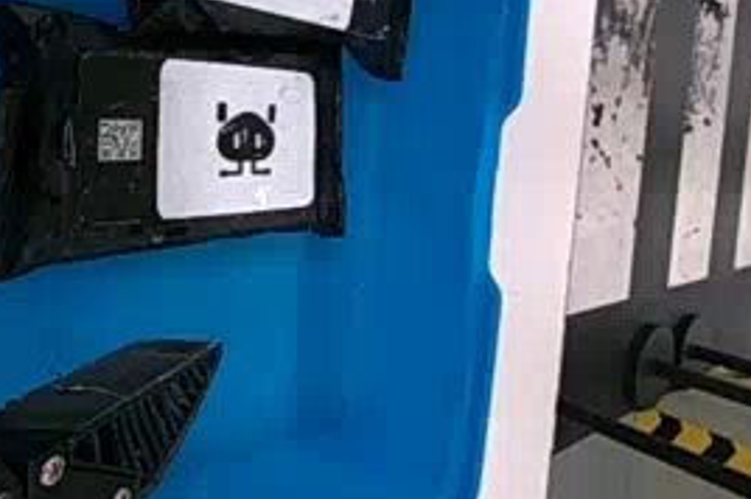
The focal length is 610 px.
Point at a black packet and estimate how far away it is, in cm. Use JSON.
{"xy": [163, 147], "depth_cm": 21.8}
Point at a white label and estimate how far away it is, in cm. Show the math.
Position in the image: (233, 107)
Edges: (161, 138), (315, 138)
Size in pixels = 315 - 161 = 154 px
True size: about 6.4 cm
Distance = focal length * true size / size in pixels = 610 * 6.4 / 154 = 25.4 cm
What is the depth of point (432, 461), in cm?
28.6
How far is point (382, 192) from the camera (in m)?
0.306
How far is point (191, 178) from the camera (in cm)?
22.7
